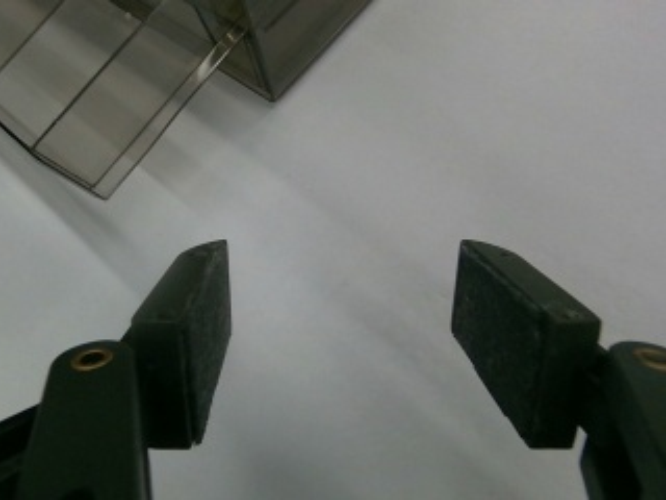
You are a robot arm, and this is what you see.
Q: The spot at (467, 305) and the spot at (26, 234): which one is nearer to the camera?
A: The spot at (467, 305).
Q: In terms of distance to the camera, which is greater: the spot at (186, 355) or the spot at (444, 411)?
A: The spot at (444, 411).
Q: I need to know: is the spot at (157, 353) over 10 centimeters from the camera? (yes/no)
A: No.
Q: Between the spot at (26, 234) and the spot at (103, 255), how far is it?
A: 4 centimeters.
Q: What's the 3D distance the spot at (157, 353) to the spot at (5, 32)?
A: 24 centimeters.
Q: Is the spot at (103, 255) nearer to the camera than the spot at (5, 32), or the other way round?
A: The spot at (103, 255).
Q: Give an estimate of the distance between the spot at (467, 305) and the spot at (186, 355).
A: 6 centimeters.
